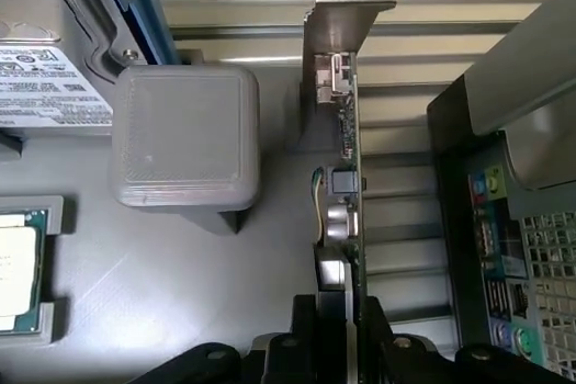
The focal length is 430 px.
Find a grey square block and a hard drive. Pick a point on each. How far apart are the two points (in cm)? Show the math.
Grey square block: at (185, 137), depth ≈ 8.3 cm
Hard drive: at (21, 2), depth ≈ 10.3 cm
Offset in the image plane ≈ 5.6 cm
Depth offset = 10.3 − 8.3 = 2.0 cm
Distance = √(offset in the image plane² + depth offset²) = √(5.6² + 2.0²) = 5.9 cm
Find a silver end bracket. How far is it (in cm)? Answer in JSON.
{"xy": [351, 2], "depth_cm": 11.3}
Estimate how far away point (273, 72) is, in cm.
24.0
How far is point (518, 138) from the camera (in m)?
0.18
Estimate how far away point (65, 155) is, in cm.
21.2
